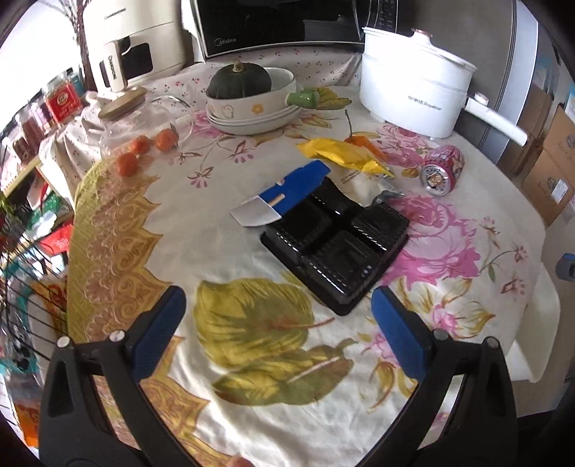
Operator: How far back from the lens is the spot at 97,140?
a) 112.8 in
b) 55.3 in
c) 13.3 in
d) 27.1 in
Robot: c) 13.3 in
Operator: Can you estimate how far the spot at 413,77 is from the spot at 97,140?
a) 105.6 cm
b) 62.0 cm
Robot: b) 62.0 cm
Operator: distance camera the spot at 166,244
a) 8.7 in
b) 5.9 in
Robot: a) 8.7 in
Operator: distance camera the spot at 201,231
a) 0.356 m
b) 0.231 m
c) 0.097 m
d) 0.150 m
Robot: b) 0.231 m
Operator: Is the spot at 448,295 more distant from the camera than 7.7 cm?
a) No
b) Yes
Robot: b) Yes
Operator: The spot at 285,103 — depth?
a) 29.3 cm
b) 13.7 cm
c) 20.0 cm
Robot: a) 29.3 cm
